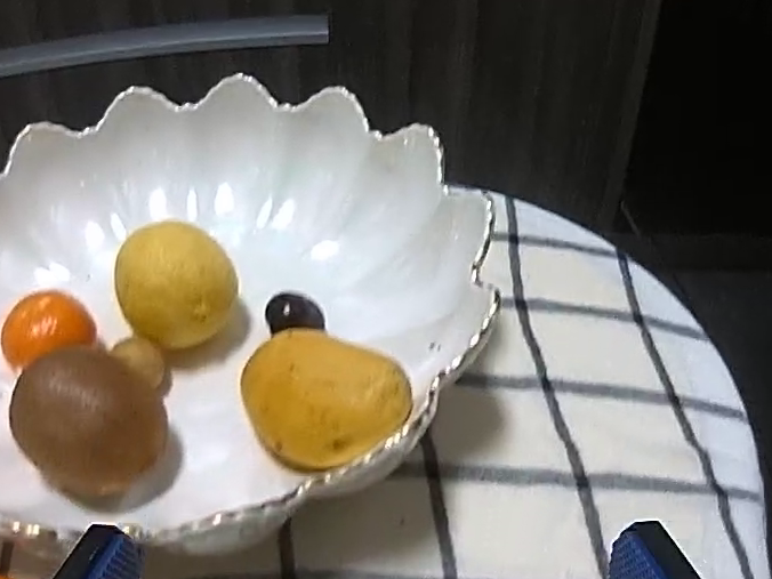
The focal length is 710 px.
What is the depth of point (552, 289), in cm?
36.6
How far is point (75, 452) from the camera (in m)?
0.24
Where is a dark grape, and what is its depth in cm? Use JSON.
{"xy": [295, 311], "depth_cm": 30.9}
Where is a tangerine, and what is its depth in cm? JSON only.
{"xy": [45, 330], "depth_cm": 28.6}
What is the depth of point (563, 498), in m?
0.28
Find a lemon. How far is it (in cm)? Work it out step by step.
Position in the image: (175, 282)
Edge pixels: (146, 225), (205, 344)
Size in pixels = sqrt((205 - 146)^2 + (344 - 225)^2) = 133 px
True size: about 5.9 cm
Depth = focal length * true size / size in pixels = 710 * 5.9 / 133 = 31.5 cm
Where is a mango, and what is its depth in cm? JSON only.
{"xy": [323, 402], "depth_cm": 25.0}
